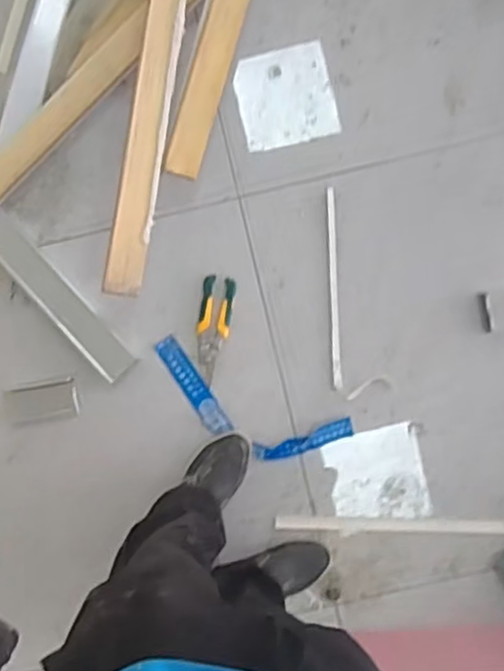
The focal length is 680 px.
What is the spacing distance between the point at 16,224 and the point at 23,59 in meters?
0.26

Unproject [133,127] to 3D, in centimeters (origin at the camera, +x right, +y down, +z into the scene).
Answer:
(-18.2, -31.6, 104.7)

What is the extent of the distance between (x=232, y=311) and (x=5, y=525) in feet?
1.70

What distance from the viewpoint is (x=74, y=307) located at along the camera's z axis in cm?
111.9

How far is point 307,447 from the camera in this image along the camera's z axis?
3.754 feet

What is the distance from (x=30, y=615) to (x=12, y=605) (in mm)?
35

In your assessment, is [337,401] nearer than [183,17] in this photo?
No

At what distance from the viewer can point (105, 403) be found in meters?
1.12

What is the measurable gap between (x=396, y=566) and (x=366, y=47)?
84.1cm

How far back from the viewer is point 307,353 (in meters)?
1.15

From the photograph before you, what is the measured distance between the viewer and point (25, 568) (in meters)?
1.09

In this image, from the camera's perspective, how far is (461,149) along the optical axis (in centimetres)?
114.2

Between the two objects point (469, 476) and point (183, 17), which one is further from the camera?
point (469, 476)

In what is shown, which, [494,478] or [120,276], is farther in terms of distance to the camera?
[494,478]

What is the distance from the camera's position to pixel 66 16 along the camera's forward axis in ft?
3.55

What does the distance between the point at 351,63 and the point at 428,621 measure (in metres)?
0.91

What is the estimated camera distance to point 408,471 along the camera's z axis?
1.15 m

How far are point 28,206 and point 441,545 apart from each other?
34.48 inches

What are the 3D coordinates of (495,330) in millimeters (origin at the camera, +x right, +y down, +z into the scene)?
(386, -6, 1143)

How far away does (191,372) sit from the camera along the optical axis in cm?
113.9

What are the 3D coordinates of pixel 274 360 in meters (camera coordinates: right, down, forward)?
(0.035, 0.043, 1.146)
